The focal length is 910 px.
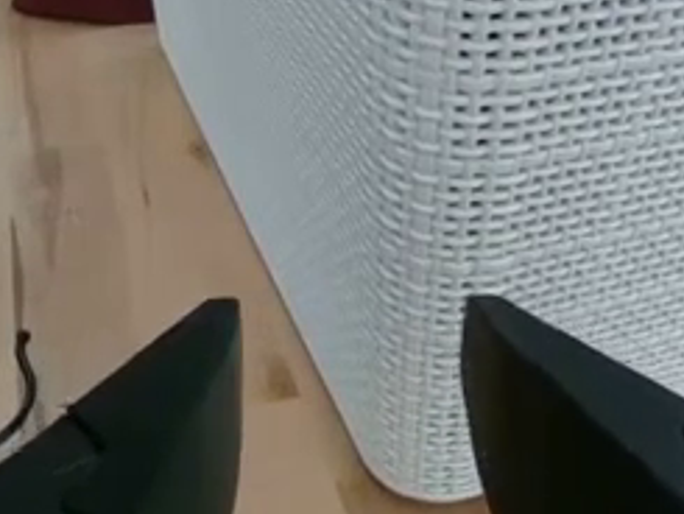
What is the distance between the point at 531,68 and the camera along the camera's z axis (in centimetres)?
17.0

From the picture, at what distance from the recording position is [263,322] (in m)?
0.319

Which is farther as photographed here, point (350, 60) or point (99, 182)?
point (99, 182)

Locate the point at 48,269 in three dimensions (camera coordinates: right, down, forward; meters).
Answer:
(-0.111, 0.005, 0.337)

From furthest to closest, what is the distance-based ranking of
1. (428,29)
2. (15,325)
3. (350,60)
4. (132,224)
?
(132,224)
(15,325)
(350,60)
(428,29)

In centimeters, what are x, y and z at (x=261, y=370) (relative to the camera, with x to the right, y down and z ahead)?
(-2.7, 3.7, 30.1)

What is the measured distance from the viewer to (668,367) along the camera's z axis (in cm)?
25.2

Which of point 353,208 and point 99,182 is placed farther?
point 99,182

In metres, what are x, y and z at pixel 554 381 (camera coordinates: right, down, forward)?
(0.019, 0.011, 0.083)

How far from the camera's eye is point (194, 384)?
80 mm

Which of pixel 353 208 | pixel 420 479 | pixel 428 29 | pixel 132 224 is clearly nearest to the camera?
pixel 428 29

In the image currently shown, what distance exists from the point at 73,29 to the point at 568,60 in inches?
15.49

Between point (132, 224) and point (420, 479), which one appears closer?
point (420, 479)

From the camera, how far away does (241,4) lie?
10.75 inches

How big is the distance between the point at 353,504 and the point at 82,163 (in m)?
0.208

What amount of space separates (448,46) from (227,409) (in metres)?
0.095

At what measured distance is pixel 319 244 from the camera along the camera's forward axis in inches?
10.10

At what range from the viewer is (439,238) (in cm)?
19.2

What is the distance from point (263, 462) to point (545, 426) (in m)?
0.199

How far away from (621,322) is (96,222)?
8.48 inches

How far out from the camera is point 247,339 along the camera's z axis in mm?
313

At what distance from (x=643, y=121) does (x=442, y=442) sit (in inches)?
3.83

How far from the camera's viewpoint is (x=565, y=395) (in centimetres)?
8.0
